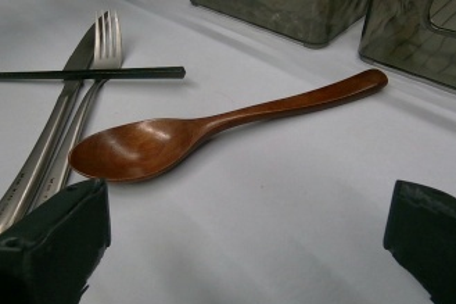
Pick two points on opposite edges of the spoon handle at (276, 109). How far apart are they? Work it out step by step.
Actual span ≈ 10.7 cm
Opposite edges: (207, 130), (385, 78)
Span in pixels = √((385 - 207)² + (130 - 78)²) = 185 px
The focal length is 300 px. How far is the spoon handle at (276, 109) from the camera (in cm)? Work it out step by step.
Depth = focal length · actual span / span in pixels = 300 · 10.7 / 185 = 17.4 cm
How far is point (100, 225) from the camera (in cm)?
7.7
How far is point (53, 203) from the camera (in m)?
0.068
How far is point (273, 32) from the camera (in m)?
0.226
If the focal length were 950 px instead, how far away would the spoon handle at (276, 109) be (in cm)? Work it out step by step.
Depth = focal length · actual span / span in pixels = 950 · 10.7 / 185 = 54.9 cm
